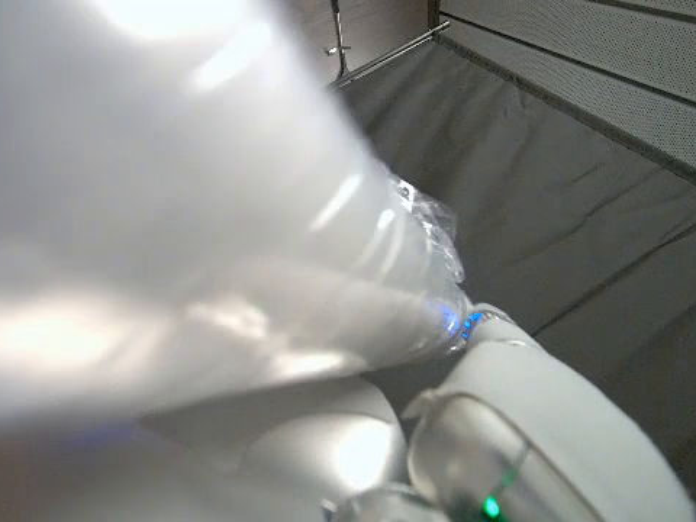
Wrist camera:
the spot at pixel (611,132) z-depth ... 68.8cm.
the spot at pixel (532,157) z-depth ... 68.8cm.
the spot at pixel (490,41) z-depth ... 141.0cm.
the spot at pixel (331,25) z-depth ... 152.8cm.
